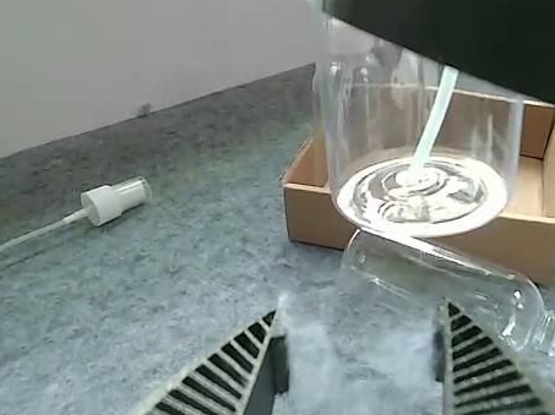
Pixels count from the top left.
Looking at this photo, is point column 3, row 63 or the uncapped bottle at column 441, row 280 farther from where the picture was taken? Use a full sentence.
Between point column 3, row 63 and the uncapped bottle at column 441, row 280, the object deeper in the scene is point column 3, row 63.
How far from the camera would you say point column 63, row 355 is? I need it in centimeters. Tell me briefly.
Point column 63, row 355 is at a depth of 27.6 centimeters.
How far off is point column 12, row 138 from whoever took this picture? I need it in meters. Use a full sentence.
The distance between the lens and point column 12, row 138 is 0.453 meters.
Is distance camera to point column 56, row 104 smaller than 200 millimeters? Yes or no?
No.
